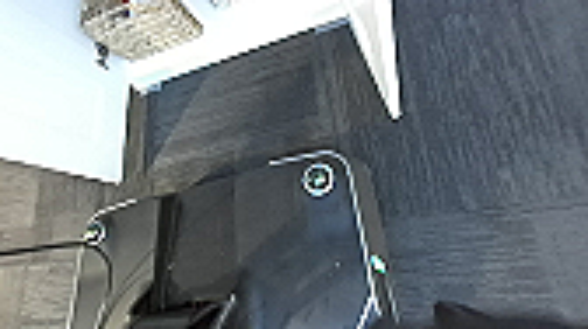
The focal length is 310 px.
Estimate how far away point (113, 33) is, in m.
0.957
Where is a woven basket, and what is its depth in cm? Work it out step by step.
Location: (141, 22)
Opposite edges: (85, 33), (201, 33)
Size in the image = 201 - 85 = 116 px
Real size: about 35.6 cm
Distance from the camera = focal length * real size / size in the image = 310 * 35.6 / 116 = 95.1 cm
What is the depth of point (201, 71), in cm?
106.3
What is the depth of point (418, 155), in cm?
74.8
